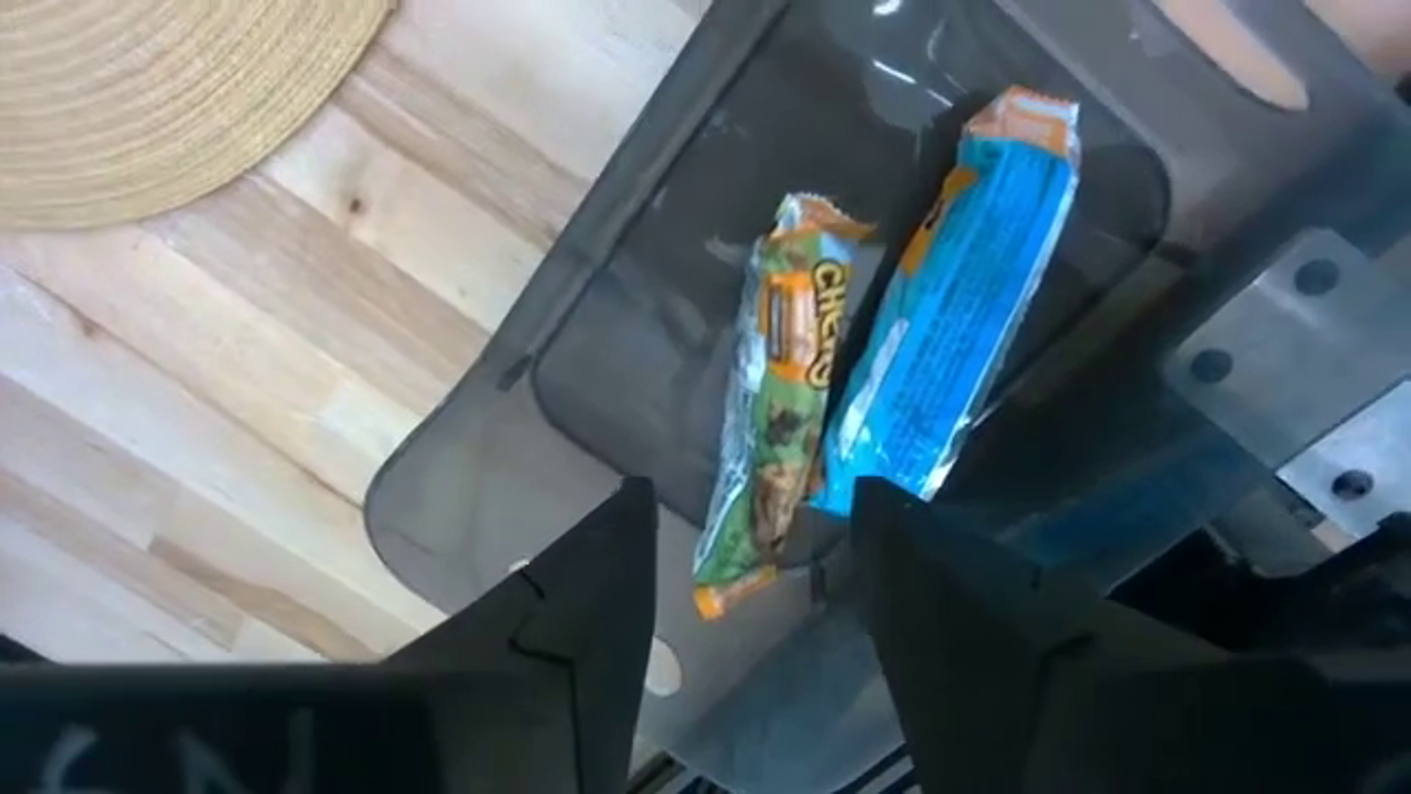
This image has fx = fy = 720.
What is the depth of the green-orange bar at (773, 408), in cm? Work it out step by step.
True size ≈ 2.6 cm
Edge pixels: (730, 399), (822, 420)
Apparent size = √((822 - 730)² + (420 - 399)²) = 94 px
Depth = focal length · true size / apparent size = 720 · 2.6 / 94 = 19.9 cm
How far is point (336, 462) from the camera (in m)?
0.260
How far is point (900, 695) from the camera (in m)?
0.089
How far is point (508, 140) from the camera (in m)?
0.206
